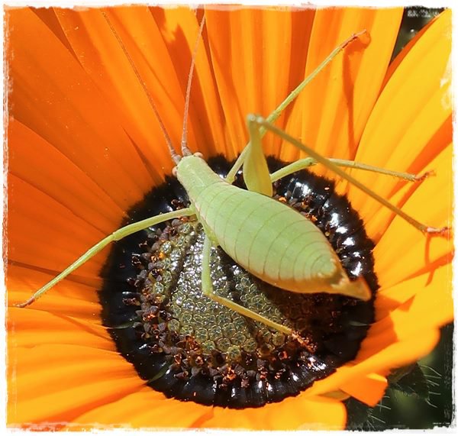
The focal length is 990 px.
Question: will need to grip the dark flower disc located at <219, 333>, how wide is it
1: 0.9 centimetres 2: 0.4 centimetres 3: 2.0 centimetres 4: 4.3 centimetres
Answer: 3: 2.0 centimetres

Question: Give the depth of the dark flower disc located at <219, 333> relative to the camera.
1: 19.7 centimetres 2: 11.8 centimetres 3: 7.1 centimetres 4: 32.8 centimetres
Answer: 3: 7.1 centimetres

